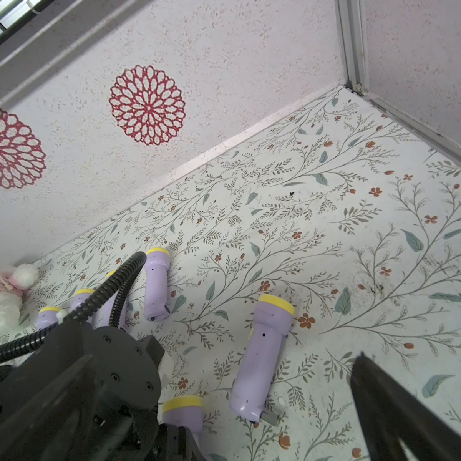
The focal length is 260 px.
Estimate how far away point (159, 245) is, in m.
0.55
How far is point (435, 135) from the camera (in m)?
0.45
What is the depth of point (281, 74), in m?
0.62
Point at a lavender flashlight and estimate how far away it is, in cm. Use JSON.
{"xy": [273, 311], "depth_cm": 29.8}
